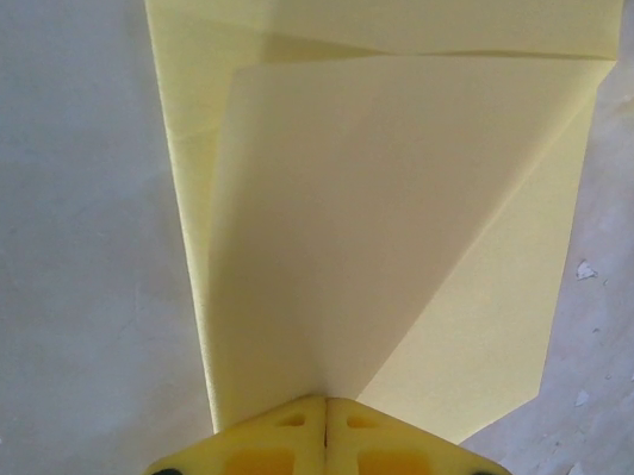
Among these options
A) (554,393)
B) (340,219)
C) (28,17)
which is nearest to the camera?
(28,17)

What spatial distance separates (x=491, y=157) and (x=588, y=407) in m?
0.121

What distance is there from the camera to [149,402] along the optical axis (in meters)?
0.073

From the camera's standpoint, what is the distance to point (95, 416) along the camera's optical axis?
6.9cm

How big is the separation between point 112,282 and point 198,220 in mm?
14

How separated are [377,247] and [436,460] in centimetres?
3.7

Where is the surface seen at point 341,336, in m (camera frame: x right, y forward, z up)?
(0.005, 0.088, -0.019)

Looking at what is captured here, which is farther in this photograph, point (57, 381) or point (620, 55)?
point (620, 55)

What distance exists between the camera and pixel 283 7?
6.4 centimetres

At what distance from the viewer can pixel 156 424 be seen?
7.5cm

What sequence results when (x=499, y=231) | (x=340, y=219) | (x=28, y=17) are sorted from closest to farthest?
(x=28, y=17), (x=340, y=219), (x=499, y=231)

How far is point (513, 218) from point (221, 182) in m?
0.068

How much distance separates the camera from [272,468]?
0.071 metres

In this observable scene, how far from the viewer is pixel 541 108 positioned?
0.318 ft

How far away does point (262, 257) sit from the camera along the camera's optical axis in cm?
7.4

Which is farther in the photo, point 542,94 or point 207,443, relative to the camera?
point 542,94

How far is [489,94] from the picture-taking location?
88 millimetres

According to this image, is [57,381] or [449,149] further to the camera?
[449,149]

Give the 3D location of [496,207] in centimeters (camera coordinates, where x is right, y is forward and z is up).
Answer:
(3.8, 10.0, 0.6)

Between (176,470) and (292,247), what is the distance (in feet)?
0.120

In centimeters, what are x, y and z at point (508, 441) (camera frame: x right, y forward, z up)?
(5.8, 13.9, -6.2)

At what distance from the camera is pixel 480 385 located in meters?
0.121
